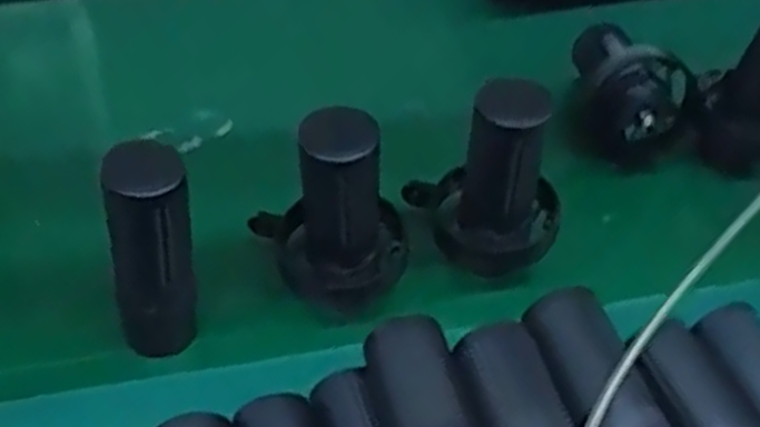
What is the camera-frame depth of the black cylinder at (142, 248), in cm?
61.3
